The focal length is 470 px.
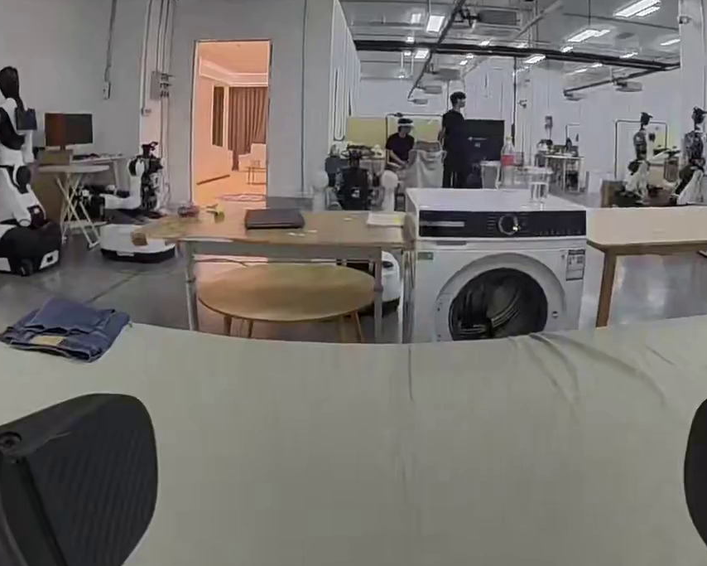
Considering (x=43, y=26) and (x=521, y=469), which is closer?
(x=521, y=469)

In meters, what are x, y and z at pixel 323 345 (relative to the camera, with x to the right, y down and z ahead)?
(-0.075, 0.153, 1.162)

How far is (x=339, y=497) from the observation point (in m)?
0.64

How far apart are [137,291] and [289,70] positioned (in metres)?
4.06

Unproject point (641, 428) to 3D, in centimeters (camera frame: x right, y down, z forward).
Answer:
(48.6, 28.4, 71.6)

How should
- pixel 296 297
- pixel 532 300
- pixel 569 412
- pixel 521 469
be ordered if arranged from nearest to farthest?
pixel 521 469 → pixel 569 412 → pixel 532 300 → pixel 296 297

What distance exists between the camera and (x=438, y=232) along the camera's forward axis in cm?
145.9

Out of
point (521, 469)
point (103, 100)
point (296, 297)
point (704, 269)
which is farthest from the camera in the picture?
point (103, 100)

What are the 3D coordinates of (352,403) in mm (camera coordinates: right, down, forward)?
(-6, 232, 896)

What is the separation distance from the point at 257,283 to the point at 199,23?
208.75 inches

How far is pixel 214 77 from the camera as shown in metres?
6.21

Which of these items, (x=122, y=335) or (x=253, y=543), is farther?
(x=122, y=335)

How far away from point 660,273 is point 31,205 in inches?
202.33

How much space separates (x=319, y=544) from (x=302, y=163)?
6054mm

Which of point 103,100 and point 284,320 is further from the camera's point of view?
point 103,100

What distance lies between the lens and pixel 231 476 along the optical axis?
0.67 meters

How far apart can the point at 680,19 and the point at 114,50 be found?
809.7 centimetres

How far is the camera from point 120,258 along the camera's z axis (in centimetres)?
376.1

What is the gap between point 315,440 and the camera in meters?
0.78

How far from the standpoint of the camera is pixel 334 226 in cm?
175.2

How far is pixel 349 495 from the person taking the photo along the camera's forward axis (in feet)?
2.12

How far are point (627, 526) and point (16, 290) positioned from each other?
11.532 feet

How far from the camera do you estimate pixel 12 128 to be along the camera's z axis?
2.88 meters
